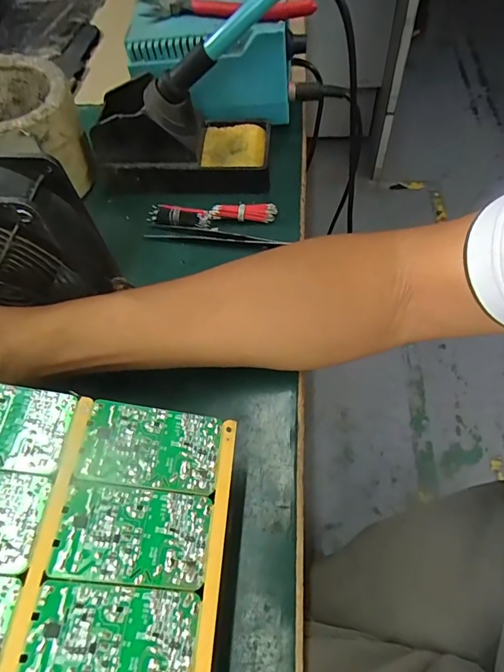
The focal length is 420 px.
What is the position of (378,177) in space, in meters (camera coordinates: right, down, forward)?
(0.461, -0.574, 1.509)

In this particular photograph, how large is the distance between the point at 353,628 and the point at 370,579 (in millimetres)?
45

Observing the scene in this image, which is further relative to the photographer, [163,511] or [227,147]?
[227,147]

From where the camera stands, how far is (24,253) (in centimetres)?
23.9

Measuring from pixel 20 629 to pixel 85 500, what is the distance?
4.8 cm

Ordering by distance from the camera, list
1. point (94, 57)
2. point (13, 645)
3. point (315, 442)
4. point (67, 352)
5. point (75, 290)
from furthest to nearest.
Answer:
point (315, 442) > point (94, 57) > point (75, 290) > point (67, 352) > point (13, 645)

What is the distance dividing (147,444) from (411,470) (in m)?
0.940

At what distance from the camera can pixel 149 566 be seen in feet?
0.569

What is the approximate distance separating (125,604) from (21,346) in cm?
12.8

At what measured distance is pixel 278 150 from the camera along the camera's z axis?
401 millimetres

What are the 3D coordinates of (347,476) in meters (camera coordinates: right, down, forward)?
(0.230, 0.338, 0.998)

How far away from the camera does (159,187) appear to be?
1.228ft

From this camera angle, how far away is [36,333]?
0.698 ft

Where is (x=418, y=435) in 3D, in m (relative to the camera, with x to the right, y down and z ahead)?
(0.411, 0.247, 1.028)

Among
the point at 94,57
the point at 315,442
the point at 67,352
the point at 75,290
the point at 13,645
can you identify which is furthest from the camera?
the point at 315,442

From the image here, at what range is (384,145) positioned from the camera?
142.5 centimetres

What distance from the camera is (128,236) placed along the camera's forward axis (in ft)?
1.166

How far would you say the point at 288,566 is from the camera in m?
0.227

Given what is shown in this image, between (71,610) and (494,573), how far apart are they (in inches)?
12.87

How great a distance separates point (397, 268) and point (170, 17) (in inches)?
11.80

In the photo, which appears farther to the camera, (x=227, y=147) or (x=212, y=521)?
(x=227, y=147)

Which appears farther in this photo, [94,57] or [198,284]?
[94,57]

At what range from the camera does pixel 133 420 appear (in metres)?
0.199
